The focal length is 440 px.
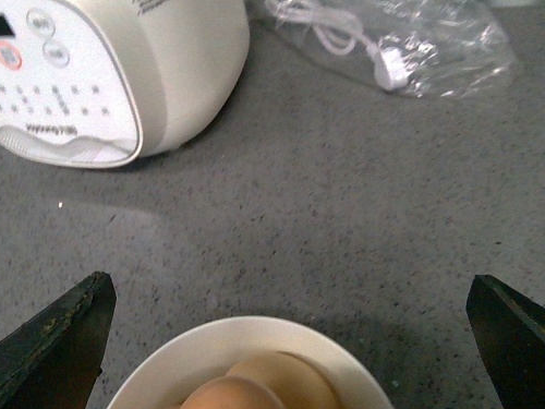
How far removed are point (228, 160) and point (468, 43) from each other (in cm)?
20.8

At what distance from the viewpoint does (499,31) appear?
0.344 metres

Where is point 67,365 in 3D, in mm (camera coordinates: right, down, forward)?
(-38, 29, 78)

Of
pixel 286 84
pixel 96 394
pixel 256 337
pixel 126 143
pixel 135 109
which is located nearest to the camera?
pixel 256 337

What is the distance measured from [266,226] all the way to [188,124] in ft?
0.323

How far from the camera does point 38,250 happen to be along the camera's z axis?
0.297 m

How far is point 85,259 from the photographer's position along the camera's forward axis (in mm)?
286

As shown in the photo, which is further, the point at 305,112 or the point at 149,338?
the point at 305,112

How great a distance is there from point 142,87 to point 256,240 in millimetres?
121

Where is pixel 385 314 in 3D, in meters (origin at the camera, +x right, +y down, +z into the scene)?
(0.060, 0.058, 0.236)

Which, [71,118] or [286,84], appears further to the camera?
[286,84]

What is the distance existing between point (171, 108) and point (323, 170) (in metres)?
0.116

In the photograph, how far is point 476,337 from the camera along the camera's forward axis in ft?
0.335

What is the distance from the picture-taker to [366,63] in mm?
383

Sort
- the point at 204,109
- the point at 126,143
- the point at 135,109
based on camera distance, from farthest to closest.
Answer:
the point at 204,109 → the point at 126,143 → the point at 135,109

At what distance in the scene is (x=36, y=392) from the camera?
0.069 meters

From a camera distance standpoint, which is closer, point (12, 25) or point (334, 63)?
point (12, 25)

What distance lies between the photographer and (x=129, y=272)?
0.275 metres

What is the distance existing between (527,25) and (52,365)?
1.605ft

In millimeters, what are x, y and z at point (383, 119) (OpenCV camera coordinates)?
(88, -68, 349)

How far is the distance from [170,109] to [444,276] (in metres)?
0.203

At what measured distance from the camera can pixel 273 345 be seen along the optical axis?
0.187 m

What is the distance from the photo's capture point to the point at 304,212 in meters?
0.292
